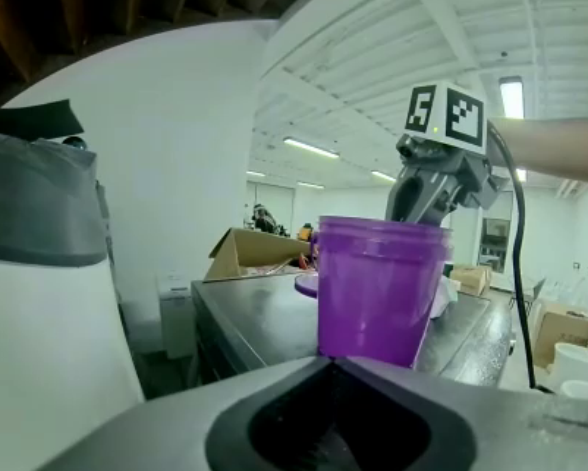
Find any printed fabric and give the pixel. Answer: Not found.
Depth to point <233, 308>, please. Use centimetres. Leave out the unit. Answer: 36.7
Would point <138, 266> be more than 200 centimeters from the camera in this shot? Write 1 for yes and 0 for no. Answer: 0
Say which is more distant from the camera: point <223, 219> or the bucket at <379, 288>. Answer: point <223, 219>
